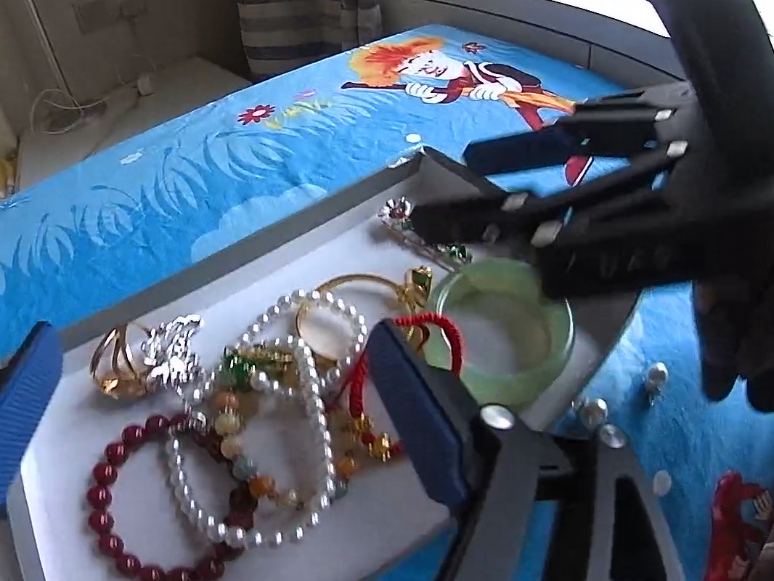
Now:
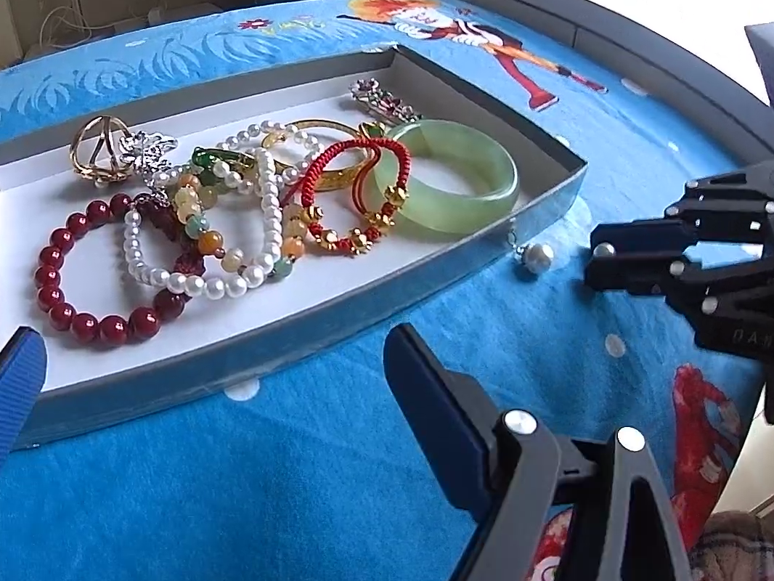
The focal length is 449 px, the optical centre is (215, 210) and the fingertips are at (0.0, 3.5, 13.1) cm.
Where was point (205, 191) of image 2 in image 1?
[244, 401]
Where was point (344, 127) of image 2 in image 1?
[381, 280]
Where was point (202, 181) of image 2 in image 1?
[240, 394]
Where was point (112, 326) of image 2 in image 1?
[177, 577]
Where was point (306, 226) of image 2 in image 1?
[357, 437]
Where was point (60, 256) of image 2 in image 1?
[107, 493]
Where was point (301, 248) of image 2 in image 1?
[355, 466]
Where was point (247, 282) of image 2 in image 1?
[305, 529]
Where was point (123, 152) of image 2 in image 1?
[146, 364]
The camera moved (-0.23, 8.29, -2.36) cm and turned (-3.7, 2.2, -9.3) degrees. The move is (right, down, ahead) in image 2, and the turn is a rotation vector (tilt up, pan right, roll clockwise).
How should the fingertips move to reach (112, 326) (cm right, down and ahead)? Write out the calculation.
In image 1: (177, 577)
Lens distortion: too large to triangulate
Estimated depth ≈ 15.6 cm
Right of the camera ≈ -3.7 cm
Down from the camera ≈ 4.2 cm
Offset = (right, down, depth) - fingertips = (-3.7, 4.2, 15.6) - (0.0, 3.5, 13.1) = (-3.7, 0.7, 2.5) cm
Between the fingers? no
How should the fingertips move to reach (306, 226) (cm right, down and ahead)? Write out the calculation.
In image 1: (357, 437)
Lens distortion: too large to triangulate
Estimated depth ≈ 19.1 cm
Right of the camera = (x - centre x) * depth / focal length = (306 - 215) * 19.1 / 449 = 3.9 cm
Down from the camera = (y - centre y) * depth / focal length = (226 - 210) * 19.1 / 449 = 0.7 cm
Offset = (right, down, depth) - fingertips = (3.9, 0.7, 19.1) - (0.0, 3.5, 13.1) = (3.9, -2.8, 6.0) cm
Between the fingers? no
